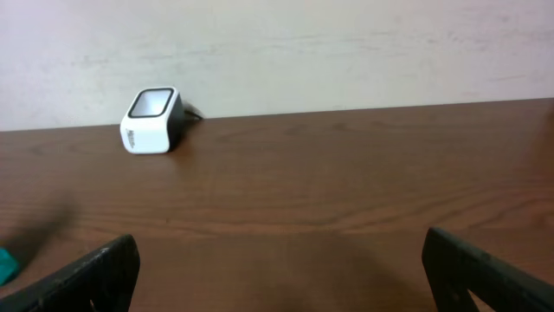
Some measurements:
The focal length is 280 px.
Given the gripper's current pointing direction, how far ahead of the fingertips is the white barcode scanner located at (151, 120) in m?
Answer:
About 0.379 m
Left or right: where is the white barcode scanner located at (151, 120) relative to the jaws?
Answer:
Left
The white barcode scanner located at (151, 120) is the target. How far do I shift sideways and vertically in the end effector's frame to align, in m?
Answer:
0.209 m to the left / 0.071 m down
